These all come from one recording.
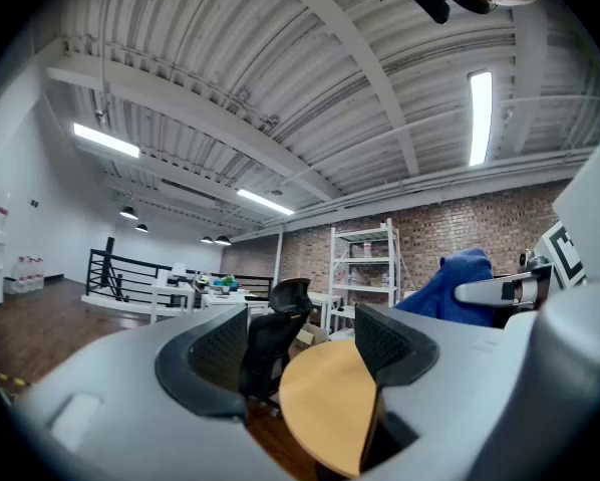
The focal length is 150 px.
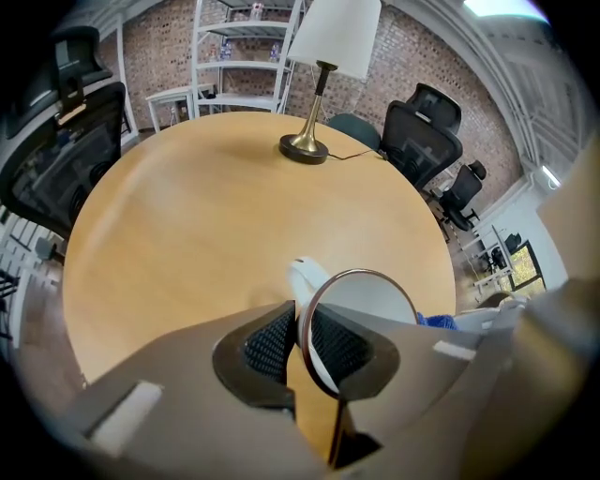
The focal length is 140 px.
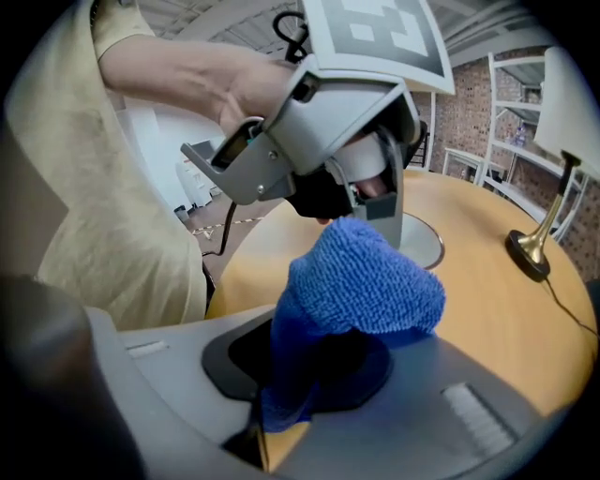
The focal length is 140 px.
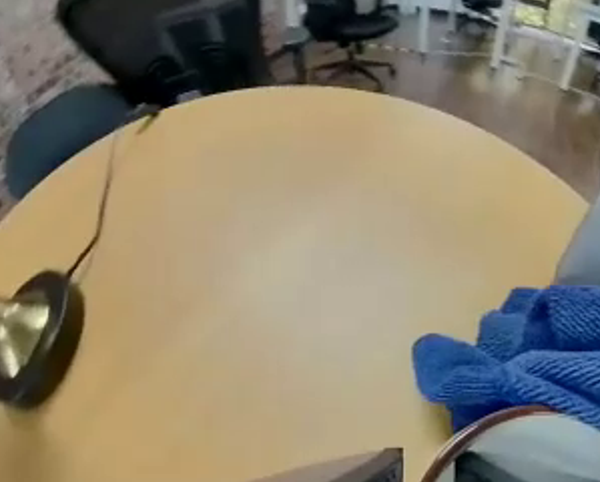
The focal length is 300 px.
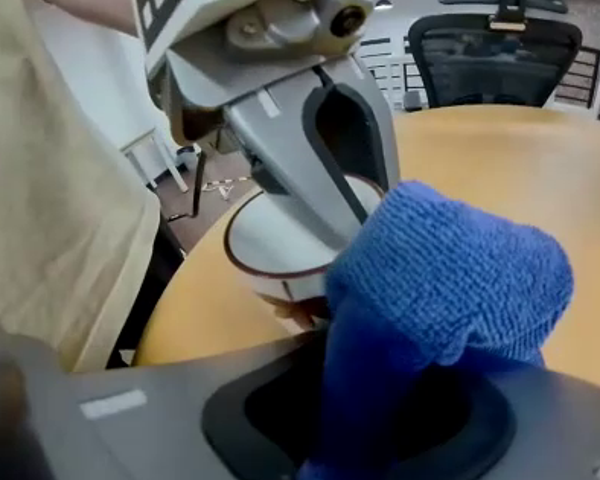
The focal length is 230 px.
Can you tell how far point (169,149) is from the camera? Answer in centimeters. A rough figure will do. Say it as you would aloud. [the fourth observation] forty-three centimetres
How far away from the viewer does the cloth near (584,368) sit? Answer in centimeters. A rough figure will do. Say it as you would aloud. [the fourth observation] five centimetres
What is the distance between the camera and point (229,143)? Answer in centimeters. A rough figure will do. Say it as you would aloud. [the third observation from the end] seven centimetres
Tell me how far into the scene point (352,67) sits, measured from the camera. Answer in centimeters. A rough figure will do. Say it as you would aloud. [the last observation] ten centimetres
